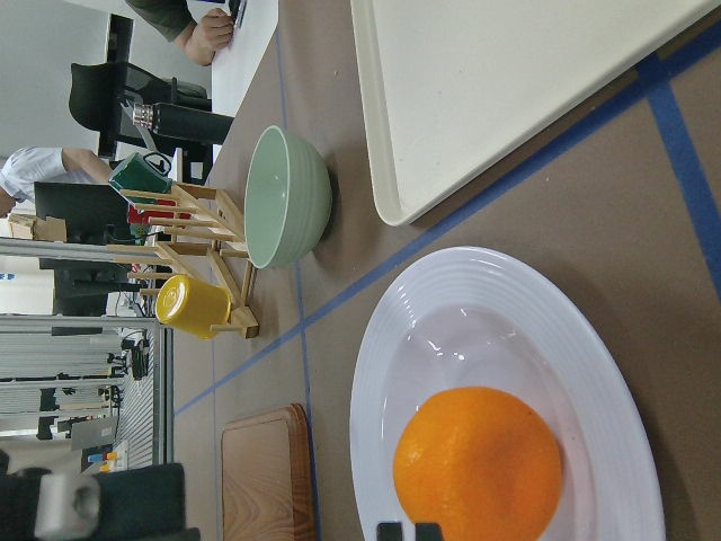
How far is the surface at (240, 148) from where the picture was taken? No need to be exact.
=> 31 in
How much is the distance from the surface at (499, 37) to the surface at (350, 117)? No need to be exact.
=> 8 in
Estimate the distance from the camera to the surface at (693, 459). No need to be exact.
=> 8 in
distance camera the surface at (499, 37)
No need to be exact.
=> 12 in
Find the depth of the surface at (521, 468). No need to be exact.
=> 9 in
